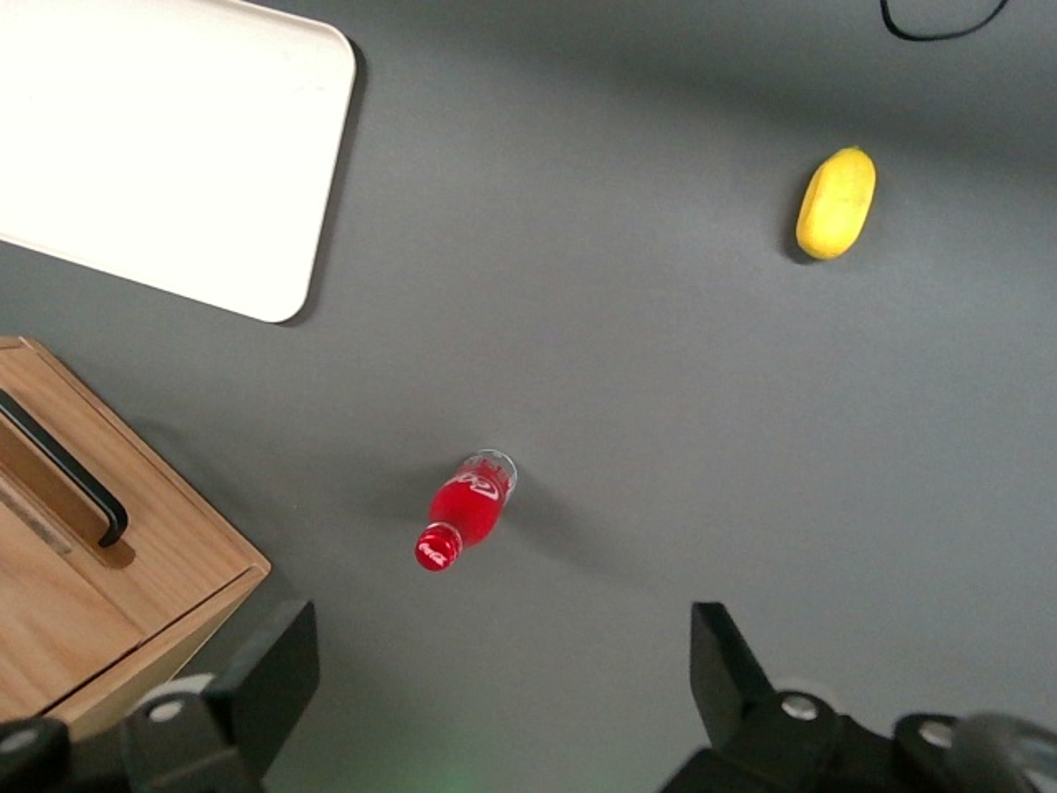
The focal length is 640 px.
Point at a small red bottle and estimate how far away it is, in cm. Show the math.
Location: (471, 499)
Endpoints: (438, 493), (491, 528)
Span in the image = √((491 − 438)² + (528 − 493)²) = 64 px
Physical span ≈ 4.9 cm
Depth = focal length × physical span / span in the image = 640 × 4.9 / 64 = 49.0 cm
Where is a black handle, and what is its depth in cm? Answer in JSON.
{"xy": [17, 413], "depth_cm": 52.2}
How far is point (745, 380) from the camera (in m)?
0.58
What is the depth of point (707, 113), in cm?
54.8
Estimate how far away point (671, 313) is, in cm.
57.9
